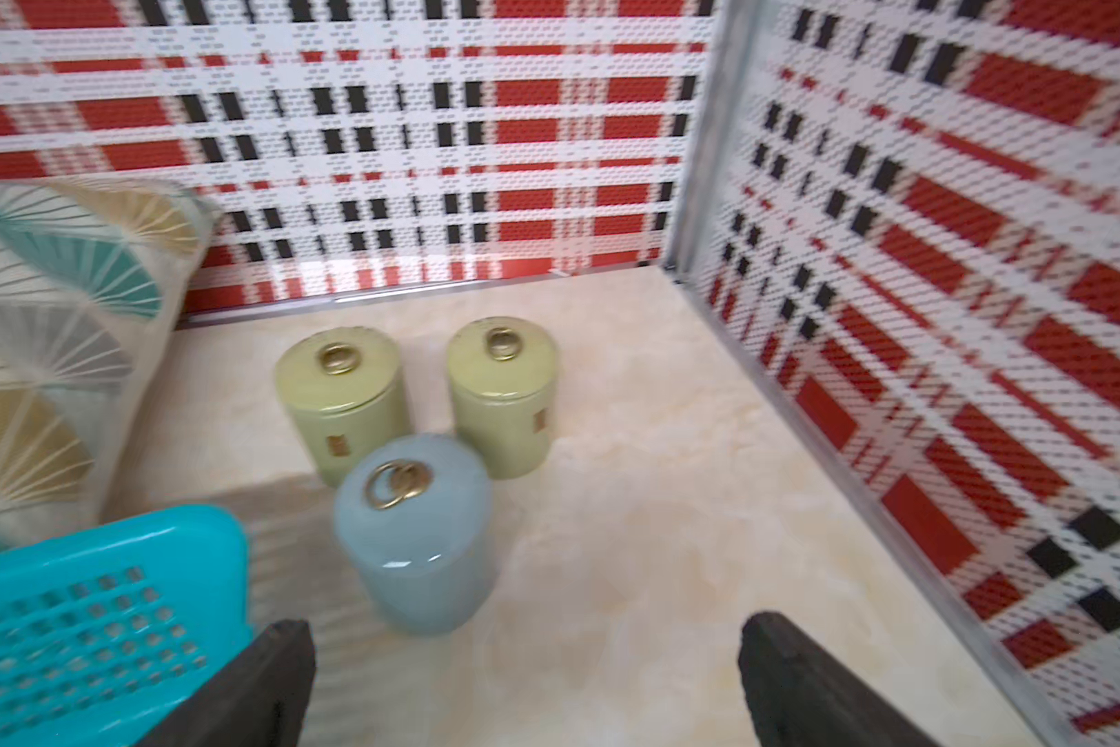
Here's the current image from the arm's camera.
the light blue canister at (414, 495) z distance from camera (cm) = 24.0
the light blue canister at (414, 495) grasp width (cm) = 7.4
